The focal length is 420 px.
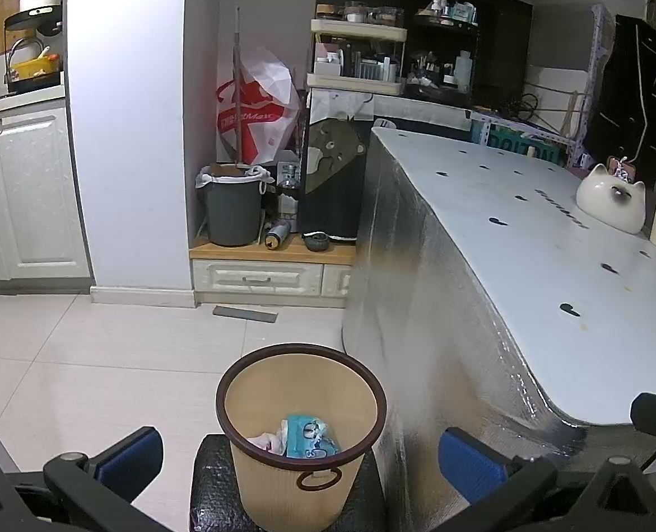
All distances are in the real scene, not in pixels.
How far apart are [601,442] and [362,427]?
422 mm

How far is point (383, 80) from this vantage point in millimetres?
1357

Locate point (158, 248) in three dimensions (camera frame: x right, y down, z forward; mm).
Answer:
(-627, -81, 1471)

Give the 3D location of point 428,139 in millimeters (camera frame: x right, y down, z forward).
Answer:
(313, -402, 1237)

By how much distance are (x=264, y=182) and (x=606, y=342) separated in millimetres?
1319

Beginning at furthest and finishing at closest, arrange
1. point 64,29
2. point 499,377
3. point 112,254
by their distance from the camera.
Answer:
point 112,254, point 64,29, point 499,377

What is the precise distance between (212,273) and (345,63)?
0.913m

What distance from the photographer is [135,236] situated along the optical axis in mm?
1442

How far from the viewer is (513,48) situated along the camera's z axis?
1.576 metres

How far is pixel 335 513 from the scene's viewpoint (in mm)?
605

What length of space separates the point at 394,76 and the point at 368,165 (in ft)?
1.338

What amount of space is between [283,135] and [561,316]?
4.263 ft

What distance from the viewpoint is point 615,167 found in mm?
769

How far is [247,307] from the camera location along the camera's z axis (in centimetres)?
161.9

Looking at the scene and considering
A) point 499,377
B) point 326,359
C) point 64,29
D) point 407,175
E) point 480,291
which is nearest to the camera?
point 499,377

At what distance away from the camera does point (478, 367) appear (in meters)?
0.403

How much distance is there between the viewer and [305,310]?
1.636 m

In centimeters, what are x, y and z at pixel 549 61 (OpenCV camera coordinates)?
(93.5, -90.6, 144.7)

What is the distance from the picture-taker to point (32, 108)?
1.169m

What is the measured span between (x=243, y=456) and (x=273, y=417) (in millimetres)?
201

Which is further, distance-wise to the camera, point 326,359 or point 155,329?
point 155,329

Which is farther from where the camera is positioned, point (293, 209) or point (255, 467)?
point (293, 209)

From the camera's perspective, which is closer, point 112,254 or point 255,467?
point 255,467
